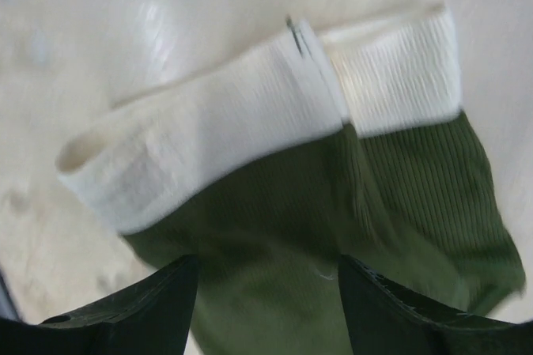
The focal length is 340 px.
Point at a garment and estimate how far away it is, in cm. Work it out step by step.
Pixel: (297, 159)
Opposite edges: (137, 254), (477, 139)
Size in pixels = √((477 - 137)² + (254 - 139)²) = 359 px
Actual size ≈ 15.8 cm
Depth = focal length × actual size / size in pixels = 340 × 15.8 / 359 = 15.0 cm
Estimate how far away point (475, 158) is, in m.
0.142
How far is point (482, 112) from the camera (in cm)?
13.8
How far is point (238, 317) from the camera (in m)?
0.175
